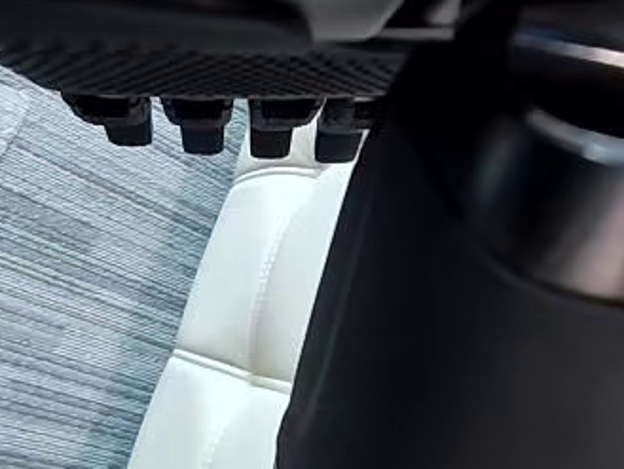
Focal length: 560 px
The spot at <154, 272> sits 63 centimeters from the camera.
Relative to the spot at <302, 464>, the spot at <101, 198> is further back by 53 centimeters.
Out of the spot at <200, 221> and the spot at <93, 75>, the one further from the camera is the spot at <200, 221>.
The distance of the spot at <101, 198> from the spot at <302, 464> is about 58 centimeters.
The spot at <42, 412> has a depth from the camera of 55 centimeters.
